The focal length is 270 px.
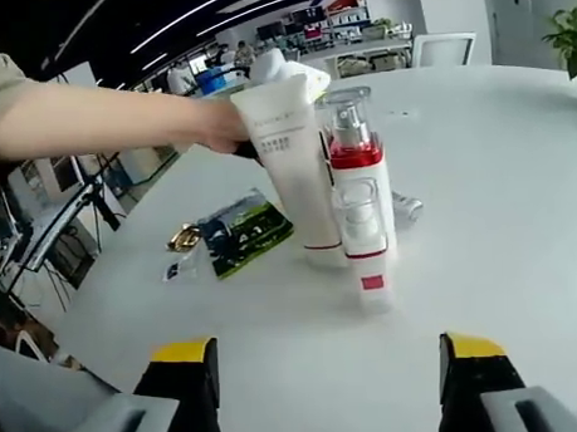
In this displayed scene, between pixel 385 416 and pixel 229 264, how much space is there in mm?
249

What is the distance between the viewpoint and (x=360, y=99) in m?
0.154

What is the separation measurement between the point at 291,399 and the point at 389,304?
0.380ft

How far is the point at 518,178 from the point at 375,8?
525.3cm

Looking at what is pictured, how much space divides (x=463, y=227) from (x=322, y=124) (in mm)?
190

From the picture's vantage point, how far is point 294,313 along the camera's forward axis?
24.0 centimetres

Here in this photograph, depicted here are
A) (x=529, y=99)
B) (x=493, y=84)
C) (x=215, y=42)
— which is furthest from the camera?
(x=215, y=42)

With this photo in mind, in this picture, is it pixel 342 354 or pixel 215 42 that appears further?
pixel 215 42

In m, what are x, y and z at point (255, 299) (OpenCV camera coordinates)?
(-0.036, 0.088, 0.271)

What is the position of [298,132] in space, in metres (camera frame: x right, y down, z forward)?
(0.006, -0.060, 0.185)

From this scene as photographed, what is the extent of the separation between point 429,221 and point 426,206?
2.7cm

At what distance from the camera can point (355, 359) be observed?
18.4 centimetres

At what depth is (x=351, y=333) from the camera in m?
0.204

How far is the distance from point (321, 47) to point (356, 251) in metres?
4.940

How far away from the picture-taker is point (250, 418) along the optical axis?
17.0 centimetres

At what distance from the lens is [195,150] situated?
2.762ft

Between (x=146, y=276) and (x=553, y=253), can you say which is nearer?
(x=553, y=253)

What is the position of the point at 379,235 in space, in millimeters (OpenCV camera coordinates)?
(55, 12, 156)

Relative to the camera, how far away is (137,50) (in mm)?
3816

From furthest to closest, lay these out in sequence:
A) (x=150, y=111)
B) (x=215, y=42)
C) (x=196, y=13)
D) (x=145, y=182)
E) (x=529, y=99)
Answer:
(x=215, y=42) > (x=196, y=13) > (x=145, y=182) > (x=529, y=99) > (x=150, y=111)

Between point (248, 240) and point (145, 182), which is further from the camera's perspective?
point (145, 182)

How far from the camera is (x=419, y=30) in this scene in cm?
193.6

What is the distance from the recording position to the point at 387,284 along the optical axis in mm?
180
